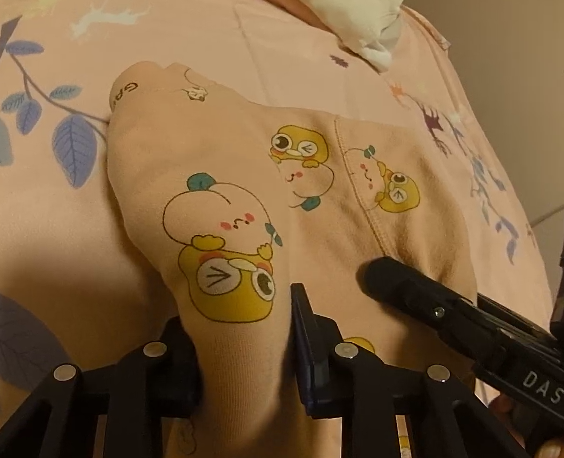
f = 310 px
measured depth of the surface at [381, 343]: 4.9 inches
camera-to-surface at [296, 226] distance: 5.4 inches
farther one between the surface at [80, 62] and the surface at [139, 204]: the surface at [80, 62]
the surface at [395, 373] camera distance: 2.8 inches
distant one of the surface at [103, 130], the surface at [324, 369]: the surface at [103, 130]
